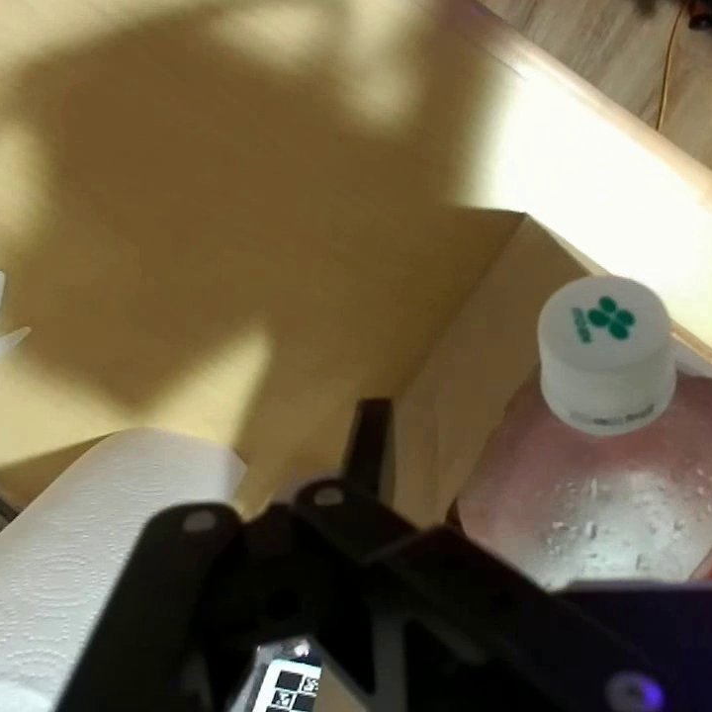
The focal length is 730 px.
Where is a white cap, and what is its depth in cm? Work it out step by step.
Location: (606, 344)
Endpoints: (602, 276), (611, 434)
Size in pixels = √((611 − 602)² + (434 − 276)²) = 158 px
True size ≈ 3.7 cm
Depth = focal length × true size ÷ size in pixels = 730 × 3.7 ÷ 158 = 17.1 cm
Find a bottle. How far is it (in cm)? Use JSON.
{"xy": [619, 488], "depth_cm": 17.2}
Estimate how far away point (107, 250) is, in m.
0.539
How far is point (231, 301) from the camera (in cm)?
55.1
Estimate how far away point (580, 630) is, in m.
0.077
